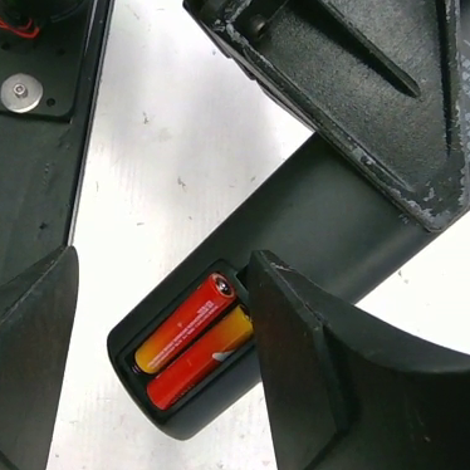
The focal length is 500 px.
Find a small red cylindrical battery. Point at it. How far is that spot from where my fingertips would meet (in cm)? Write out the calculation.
Where the fingertips would meet: pixel (162, 261), depth ≈ 14.9 cm
Small red cylindrical battery: pixel (215, 295), depth ≈ 14.5 cm
Ahead = object depth - fingertip depth = 14.5 - 14.9 = -0.4 cm
Right of the fingertips ≈ 1.6 cm
Down from the fingertips ≈ 0.9 cm
Distance = sqrt(ahead^2 + right^2 + down^2) = sqrt((-0.4)^2 + 1.6^2 + 0.9^2) = 1.9 cm
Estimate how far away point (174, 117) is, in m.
0.35
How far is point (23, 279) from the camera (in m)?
0.12
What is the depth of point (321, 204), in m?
0.14
